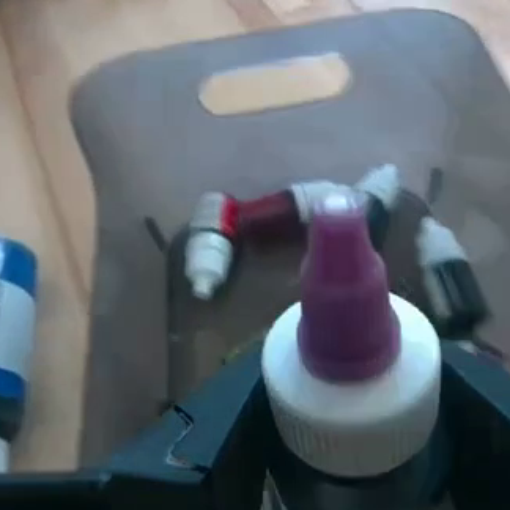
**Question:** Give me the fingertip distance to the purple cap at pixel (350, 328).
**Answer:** The gap is 0.038 m.

